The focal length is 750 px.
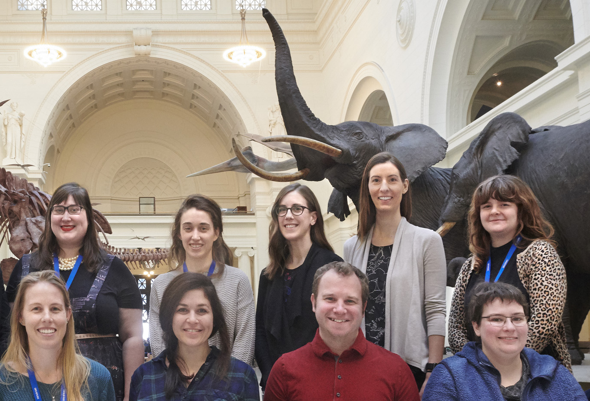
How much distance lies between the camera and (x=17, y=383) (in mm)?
2519

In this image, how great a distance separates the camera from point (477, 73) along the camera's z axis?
58.6ft

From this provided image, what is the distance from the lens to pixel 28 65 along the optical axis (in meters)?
24.4

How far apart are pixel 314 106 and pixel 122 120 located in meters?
9.46

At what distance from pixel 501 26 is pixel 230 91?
35.6ft

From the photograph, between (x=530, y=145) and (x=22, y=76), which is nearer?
(x=530, y=145)

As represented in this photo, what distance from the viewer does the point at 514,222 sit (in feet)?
10.9

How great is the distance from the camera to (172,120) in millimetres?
32114

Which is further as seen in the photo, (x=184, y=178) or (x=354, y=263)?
(x=184, y=178)

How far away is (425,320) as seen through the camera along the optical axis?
3.28m

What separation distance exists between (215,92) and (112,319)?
23726mm

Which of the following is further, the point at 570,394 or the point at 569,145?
the point at 569,145

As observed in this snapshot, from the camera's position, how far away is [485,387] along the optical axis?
270 cm

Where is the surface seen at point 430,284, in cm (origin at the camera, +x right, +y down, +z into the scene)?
(56, 36, 330)

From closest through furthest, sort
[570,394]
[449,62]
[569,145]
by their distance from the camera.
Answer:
[570,394] → [569,145] → [449,62]

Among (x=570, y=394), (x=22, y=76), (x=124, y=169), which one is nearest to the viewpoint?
(x=570, y=394)

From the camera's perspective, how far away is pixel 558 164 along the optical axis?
6016mm

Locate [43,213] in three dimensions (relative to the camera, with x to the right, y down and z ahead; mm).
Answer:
(-3232, 167, 9253)

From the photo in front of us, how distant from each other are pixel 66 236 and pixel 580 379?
4301 millimetres

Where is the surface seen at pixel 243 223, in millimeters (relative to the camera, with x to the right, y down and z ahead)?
(-1950, 845, 27399)

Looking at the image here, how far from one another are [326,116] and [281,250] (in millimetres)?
22379

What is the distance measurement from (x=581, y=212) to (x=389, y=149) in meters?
1.61

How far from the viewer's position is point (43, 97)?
24.4m
